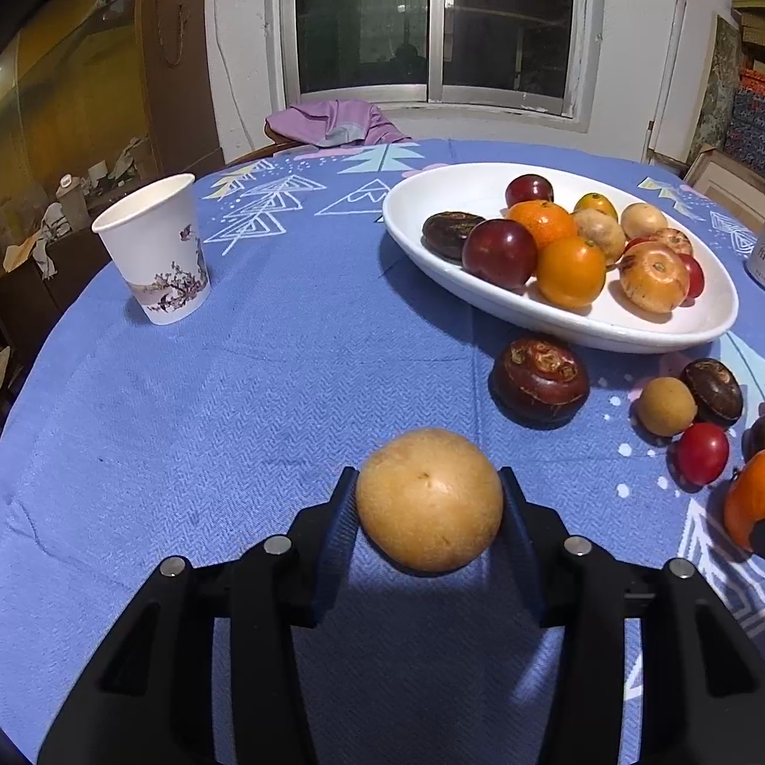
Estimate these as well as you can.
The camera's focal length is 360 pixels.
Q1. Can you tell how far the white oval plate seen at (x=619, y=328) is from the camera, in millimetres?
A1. 133

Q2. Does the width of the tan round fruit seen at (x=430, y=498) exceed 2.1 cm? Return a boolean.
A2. true

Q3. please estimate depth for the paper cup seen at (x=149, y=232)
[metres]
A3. 0.143

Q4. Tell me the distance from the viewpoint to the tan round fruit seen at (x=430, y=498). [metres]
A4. 0.095

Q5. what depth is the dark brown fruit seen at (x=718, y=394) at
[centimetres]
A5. 13.6

